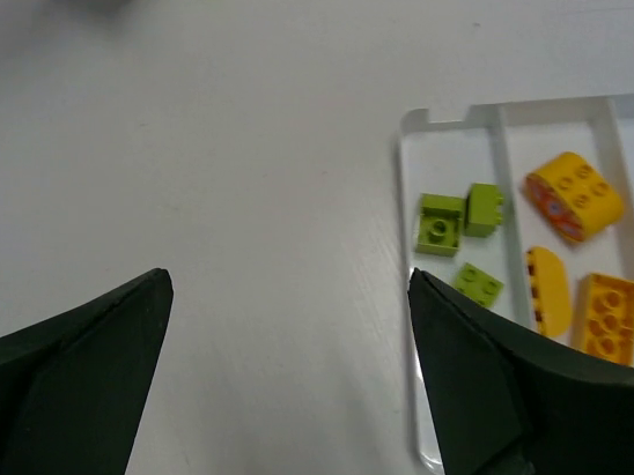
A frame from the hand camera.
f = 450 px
[request] depth of the point at 260,329
A rough figure will do.
[reply] The camera is 36 centimeters from the point at 260,329.
[request] Now find how far the point at 260,329 is from the point at 397,153. A rough figure will do.
[reply] That's roughly 19 centimeters.
[request] Give the depth of the point at 539,9 relative to the camera. A rough figure will do.
[reply] The depth is 41 centimeters.
[request] Depth to the point at 465,399, please. A rough figure will do.
[reply] 10 centimeters, roughly.
[request] Depth of the point at 397,153 from the viewer? A rough figure will do.
[reply] Around 39 centimeters.
[request] I want to know how far the point at 41,222 is from the camera. A rough figure will do.
[reply] 42 centimeters from the camera.
